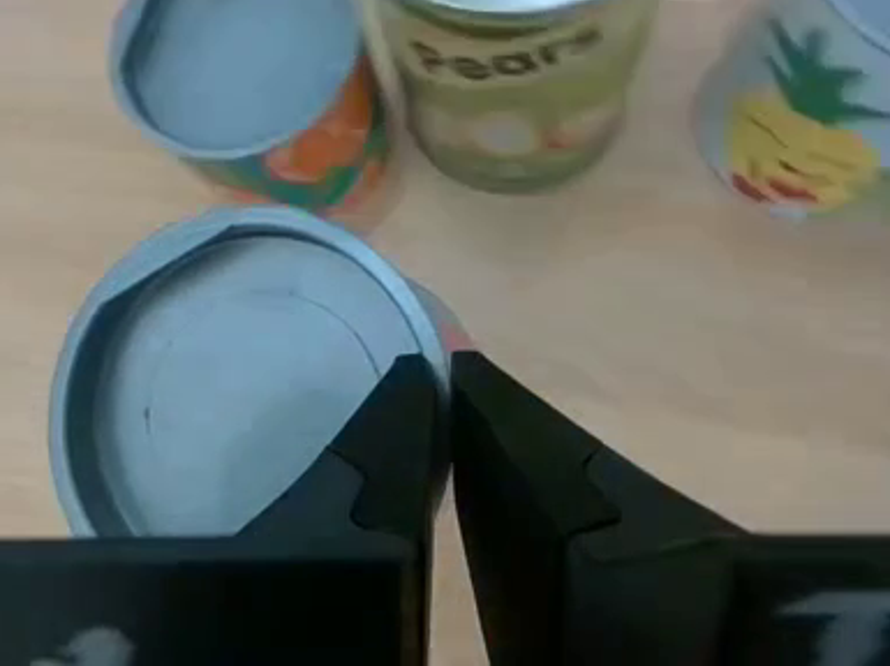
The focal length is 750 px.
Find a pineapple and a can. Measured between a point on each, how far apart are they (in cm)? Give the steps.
Pineapple: at (803, 160), depth ~ 17.5 cm
Can: at (241, 72), depth ~ 18.3 cm
Difference in the image plane ~ 13.5 cm
Depth difference = 18.3 - 17.5 = 0.8 cm
Distance = sqrt(difference in the image plane**2 + depth difference**2) = sqrt(13.5**2 + 0.8**2) = 13.5 cm
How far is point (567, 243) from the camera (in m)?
0.216
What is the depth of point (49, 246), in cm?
24.1
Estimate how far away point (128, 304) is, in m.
0.123
